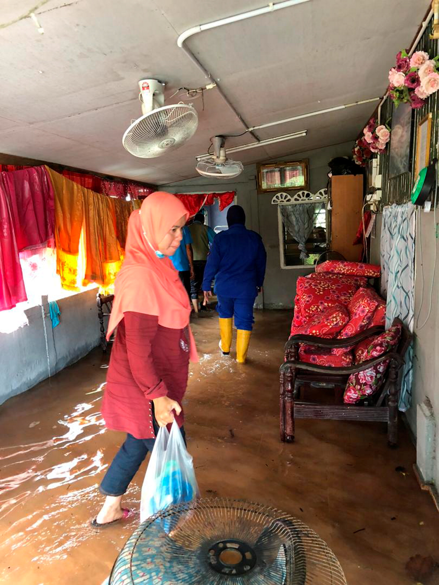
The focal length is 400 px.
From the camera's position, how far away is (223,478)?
224 centimetres

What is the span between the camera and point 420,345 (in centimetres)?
232

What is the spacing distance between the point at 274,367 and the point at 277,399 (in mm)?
726

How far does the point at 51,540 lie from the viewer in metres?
1.85

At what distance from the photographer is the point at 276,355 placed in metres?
4.27

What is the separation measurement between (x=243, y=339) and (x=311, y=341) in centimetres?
128

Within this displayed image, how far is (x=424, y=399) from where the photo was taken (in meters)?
2.22

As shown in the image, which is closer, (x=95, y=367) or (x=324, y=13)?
(x=324, y=13)

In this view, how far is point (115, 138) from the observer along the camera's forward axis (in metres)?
3.25

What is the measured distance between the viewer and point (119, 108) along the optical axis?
259 centimetres

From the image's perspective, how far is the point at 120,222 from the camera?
4.89 meters

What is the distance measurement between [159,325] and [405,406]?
1.82 metres

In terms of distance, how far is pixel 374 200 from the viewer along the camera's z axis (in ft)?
12.7

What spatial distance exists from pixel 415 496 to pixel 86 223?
3.52 meters

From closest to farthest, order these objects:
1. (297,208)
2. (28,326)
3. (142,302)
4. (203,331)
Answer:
(142,302), (28,326), (203,331), (297,208)

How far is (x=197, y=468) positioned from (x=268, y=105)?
110 inches

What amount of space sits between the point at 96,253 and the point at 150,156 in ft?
6.55

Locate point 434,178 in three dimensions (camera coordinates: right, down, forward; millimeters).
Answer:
(1076, -571, 2016)

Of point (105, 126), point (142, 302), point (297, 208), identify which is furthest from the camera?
point (297, 208)

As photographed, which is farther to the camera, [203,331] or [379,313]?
[203,331]

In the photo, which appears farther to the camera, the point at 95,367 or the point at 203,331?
the point at 203,331

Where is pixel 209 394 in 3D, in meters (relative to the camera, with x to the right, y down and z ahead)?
(-0.09, 0.86, 3.36)

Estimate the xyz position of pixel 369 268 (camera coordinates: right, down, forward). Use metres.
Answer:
(1.43, -0.23, 3.84)
